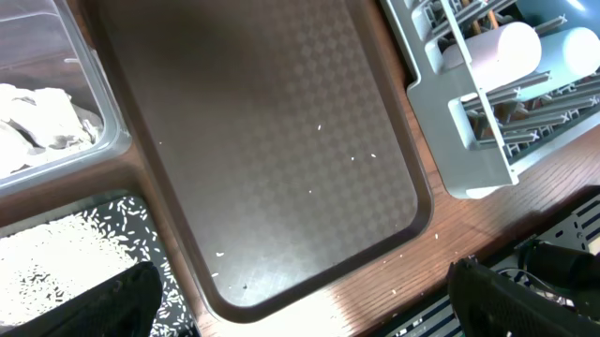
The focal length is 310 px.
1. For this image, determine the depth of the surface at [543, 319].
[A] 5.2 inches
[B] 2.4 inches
[B]
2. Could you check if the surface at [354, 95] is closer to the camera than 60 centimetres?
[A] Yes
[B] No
[A]
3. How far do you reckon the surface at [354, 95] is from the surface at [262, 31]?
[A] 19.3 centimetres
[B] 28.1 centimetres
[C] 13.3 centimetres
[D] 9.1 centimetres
[C]
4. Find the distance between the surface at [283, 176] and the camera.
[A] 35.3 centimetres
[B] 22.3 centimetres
[A]
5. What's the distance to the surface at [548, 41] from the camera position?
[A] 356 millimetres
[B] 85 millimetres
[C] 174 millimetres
[A]
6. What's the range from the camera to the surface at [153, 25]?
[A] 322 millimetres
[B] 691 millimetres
[A]
